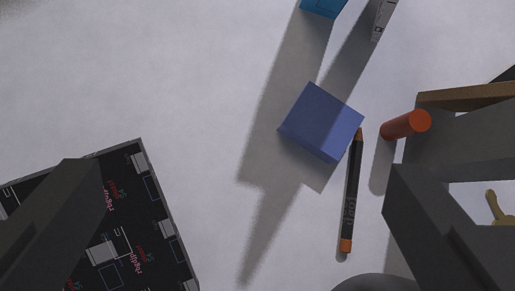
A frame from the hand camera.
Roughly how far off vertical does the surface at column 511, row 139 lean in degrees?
0

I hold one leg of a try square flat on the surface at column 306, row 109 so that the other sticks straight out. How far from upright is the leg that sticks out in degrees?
0

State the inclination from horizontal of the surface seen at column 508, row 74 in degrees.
0

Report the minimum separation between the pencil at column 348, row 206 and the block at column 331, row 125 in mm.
5

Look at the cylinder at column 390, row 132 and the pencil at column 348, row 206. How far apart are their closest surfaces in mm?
19

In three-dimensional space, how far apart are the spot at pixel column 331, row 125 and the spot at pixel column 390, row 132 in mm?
58

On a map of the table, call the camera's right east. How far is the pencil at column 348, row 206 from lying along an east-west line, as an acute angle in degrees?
81

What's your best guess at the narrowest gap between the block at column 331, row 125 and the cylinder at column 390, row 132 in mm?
27

